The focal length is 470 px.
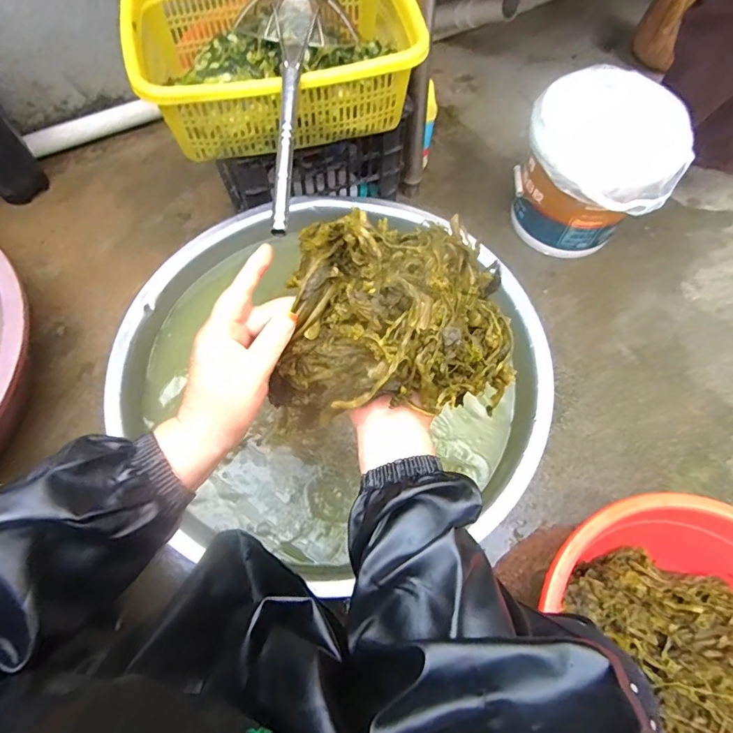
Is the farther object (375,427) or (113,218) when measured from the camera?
(113,218)

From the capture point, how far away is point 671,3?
117.3 cm

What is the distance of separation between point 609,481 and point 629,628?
25.5cm

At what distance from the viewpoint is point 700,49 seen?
31.75 inches

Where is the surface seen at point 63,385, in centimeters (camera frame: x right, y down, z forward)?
(-56.8, 3.6, 88.5)

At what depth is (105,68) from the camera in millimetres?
1087

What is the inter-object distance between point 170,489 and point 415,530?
0.574ft

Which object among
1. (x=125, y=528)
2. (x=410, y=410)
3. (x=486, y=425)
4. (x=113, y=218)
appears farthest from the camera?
(x=113, y=218)

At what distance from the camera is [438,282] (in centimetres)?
35.8

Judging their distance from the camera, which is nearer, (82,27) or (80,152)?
(82,27)

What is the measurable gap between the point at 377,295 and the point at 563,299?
29.65 inches

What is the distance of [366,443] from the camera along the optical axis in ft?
1.279

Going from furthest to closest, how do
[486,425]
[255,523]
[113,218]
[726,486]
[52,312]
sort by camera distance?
[113,218] > [52,312] > [726,486] > [486,425] > [255,523]

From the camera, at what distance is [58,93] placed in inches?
42.47

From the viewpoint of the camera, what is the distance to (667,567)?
738mm

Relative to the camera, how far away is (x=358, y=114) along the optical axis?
2.440ft

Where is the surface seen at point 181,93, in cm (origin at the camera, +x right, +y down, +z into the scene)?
(-24.7, -36.5, 63.0)

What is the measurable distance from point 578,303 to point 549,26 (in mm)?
937

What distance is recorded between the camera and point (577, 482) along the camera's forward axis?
817 mm

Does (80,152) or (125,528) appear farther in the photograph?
(80,152)

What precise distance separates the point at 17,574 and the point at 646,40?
1668 millimetres

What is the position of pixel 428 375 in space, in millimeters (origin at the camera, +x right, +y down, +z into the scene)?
(47, 7, 355)

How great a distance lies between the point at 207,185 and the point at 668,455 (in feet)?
3.592
